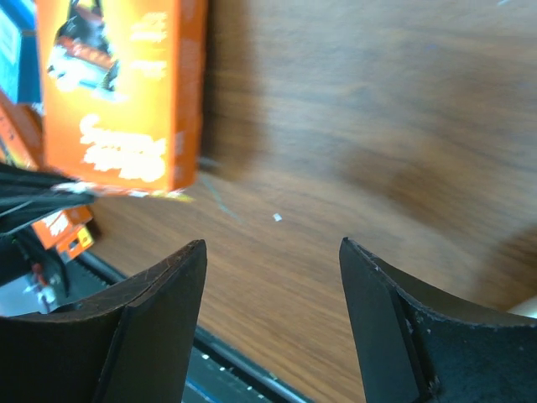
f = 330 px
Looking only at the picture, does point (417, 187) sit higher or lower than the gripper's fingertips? higher
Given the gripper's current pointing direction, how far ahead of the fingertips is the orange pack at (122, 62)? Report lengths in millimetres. approx. 99mm
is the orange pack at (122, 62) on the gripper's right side no
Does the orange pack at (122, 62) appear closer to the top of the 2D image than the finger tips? yes
